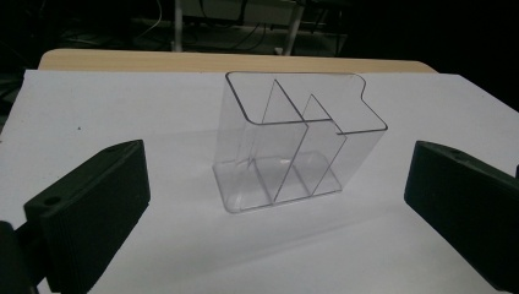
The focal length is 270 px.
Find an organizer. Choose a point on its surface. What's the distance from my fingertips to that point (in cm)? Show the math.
Where the fingertips would meet: pixel (283, 151), depth: about 11.2 cm
Organizer: pixel (301, 130), depth: about 17.9 cm
Forward = object depth - fingertip depth = 17.9 - 11.2 = 6.7 cm
Right of the fingertips: about 1.9 cm
Down from the fingertips: about -1.3 cm
Distance = sqrt(forward^2 + right^2 + down^2) = sqrt(6.7^2 + 1.9^2 + (-1.3)^2) = 7.1 cm
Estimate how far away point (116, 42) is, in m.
1.53
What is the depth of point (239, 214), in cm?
23.1
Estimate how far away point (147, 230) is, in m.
0.20
